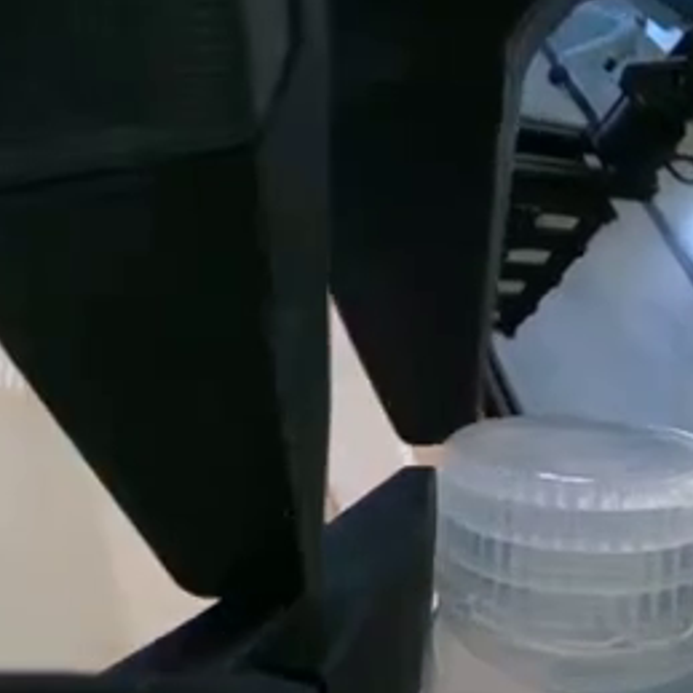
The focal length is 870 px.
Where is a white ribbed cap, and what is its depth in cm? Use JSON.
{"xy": [589, 507], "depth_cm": 9.1}
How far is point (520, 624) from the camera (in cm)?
9.4
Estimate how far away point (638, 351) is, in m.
2.035
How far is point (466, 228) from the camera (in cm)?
13.8
